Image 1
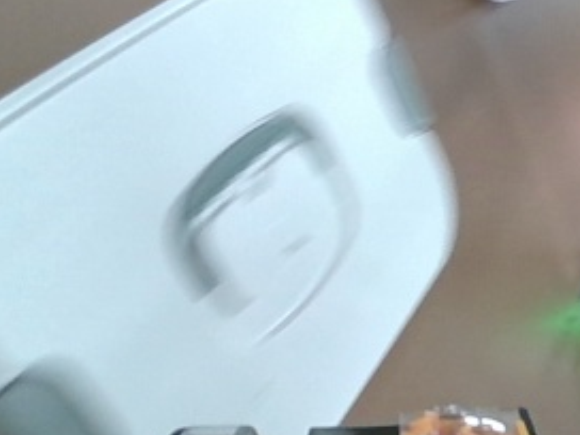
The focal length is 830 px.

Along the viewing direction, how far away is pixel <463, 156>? 35.0 inches.
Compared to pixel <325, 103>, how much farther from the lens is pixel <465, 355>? 14.2 inches.
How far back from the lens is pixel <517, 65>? 40.0 inches.
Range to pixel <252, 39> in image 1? 17.5 inches.
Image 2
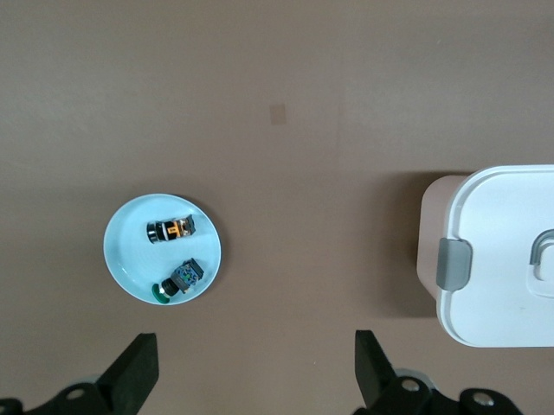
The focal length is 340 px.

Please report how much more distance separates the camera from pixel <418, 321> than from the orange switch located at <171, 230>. 3.1 inches.
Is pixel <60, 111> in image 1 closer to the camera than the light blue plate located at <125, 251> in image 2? Yes.
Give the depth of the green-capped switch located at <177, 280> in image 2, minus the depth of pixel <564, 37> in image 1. -24.2 inches.
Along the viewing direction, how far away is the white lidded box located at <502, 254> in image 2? 15.9 inches.
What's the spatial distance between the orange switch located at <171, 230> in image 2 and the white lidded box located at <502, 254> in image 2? 17.5 inches.
